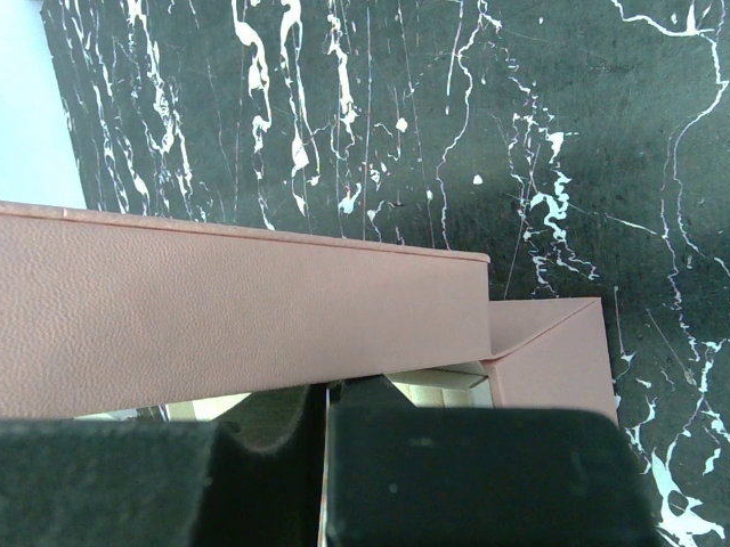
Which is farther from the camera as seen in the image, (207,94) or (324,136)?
(207,94)

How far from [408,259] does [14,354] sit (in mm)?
77

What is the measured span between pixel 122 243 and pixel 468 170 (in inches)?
6.59

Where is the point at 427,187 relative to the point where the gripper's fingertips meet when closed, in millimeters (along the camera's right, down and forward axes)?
(38, -59, 84)

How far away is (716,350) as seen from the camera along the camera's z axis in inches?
6.42

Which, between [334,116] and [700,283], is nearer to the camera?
[700,283]

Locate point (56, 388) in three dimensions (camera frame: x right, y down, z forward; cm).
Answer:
(-4.4, 1.6, 6.9)

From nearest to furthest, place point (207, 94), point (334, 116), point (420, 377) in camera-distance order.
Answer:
point (420, 377) < point (334, 116) < point (207, 94)

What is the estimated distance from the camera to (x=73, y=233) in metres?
0.07

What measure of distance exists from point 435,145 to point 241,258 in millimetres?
158

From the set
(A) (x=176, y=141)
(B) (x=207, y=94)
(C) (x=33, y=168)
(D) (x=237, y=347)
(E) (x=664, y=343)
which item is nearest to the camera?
(D) (x=237, y=347)

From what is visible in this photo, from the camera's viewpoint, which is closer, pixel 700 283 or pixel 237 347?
pixel 237 347

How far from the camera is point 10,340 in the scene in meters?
0.07

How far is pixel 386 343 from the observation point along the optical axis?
10.9cm

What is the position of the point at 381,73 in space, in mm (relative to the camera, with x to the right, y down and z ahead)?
(8, -96, 238)

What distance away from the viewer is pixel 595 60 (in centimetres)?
17.2

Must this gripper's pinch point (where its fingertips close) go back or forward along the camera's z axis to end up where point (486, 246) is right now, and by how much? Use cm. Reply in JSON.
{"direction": "forward", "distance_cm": 6.8}

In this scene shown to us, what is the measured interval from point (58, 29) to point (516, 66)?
55.8 centimetres

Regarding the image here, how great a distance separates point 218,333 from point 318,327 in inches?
0.82

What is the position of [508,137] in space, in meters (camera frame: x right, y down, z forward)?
(0.058, -0.055, 0.200)

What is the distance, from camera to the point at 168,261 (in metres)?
0.08

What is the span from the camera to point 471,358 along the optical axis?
127mm

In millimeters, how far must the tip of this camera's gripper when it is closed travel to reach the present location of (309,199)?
160

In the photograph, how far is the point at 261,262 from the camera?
90 millimetres

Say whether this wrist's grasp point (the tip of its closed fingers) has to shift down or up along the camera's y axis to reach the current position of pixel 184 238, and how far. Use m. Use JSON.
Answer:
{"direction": "up", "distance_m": 0.025}

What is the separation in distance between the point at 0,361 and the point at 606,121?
0.18m

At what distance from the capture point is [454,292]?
12.4cm
